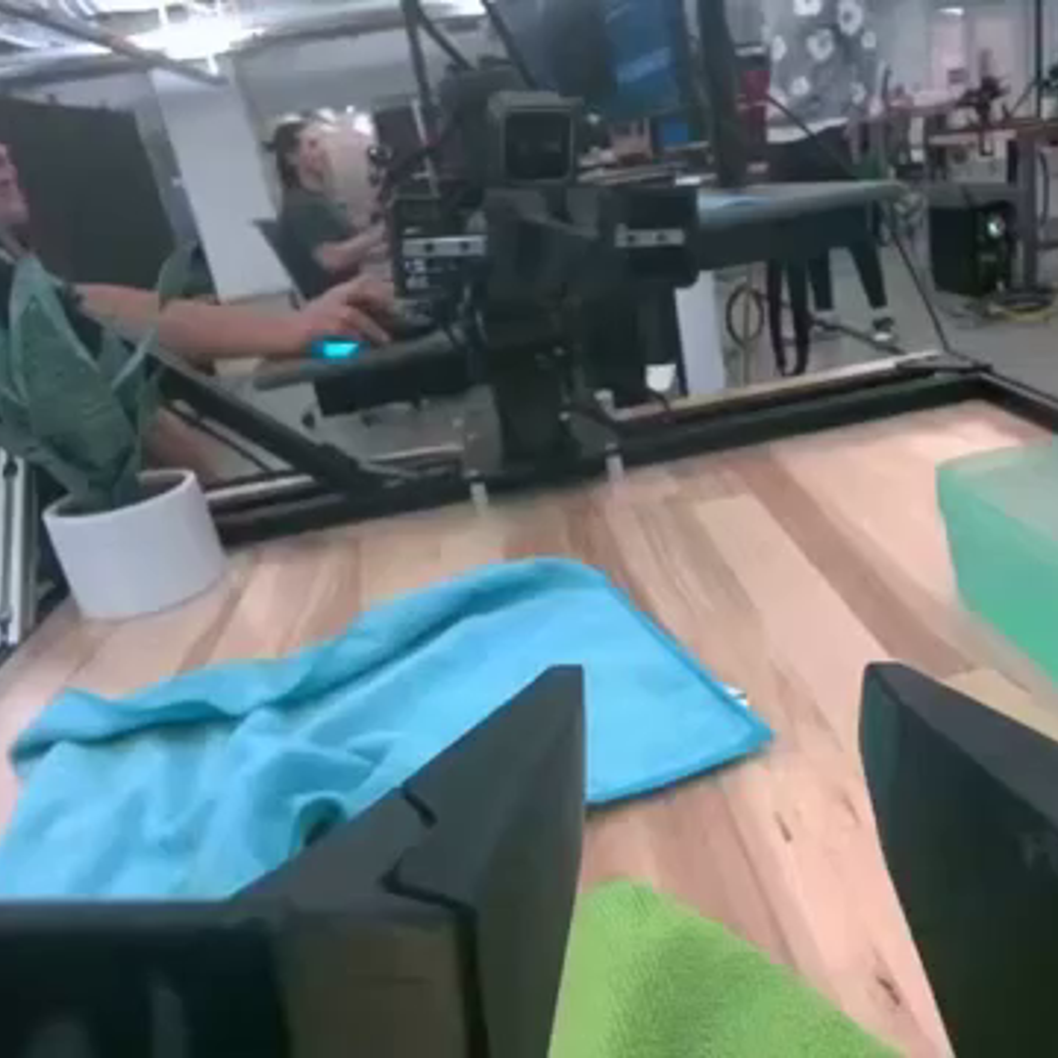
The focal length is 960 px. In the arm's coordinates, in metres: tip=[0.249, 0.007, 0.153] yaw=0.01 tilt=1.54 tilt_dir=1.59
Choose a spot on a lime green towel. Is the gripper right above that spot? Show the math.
Lime green towel: pixel (671, 994)
Where the gripper would land: below the picture
Offset right in the picture ≈ -0.019 m
Offset up in the picture ≈ 0.110 m
Picture right, in the arm's axes = (cos(yaw), sin(yaw)) = (cos(0.01), sin(0.01)) = (1.000, 0.010)
Picture up, in the arm's axes = (-sin(yaw), cos(yaw)) = (-0.010, 1.000)
Move = offset right × picture right + offset up × picture up = -0.019 × (1.000, 0.010) + 0.110 × (-0.010, 1.000) = (-0.020, 0.110) m
New position = tip + move = (0.249, 0.007) + (-0.020, 0.110) = (0.229, 0.117) m
Distance to move = √((-0.020)² + 0.110²) = 0.112 m
Lined up (within 0.02 m)? 0.112 ≥ 0.02, so no
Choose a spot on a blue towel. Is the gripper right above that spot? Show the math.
Blue towel: pixel (189, 777)
Where the gripper would land: below the picture
Offset right in the picture ≈ -0.236 m
Offset up in the picture ≈ 0.263 m
Picture right, in the arm's axes = (cos(yaw), sin(yaw)) = (cos(0.01), sin(0.01)) = (1.000, 0.010)
Picture up, in the arm's axes = (-sin(yaw), cos(yaw)) = (-0.010, 1.000)
Move = offset right × picture right + offset up × picture up = -0.236 × (1.000, 0.010) + 0.263 × (-0.010, 1.000) = (-0.239, 0.261) m
New position = tip + move = (0.249, 0.007) + (-0.239, 0.261) = (0.010, 0.268) m
Distance to move = √((-0.239)² + 0.261²) = 0.354 m
Lined up (within 0.02 m)? 0.354 ≥ 0.02, so no
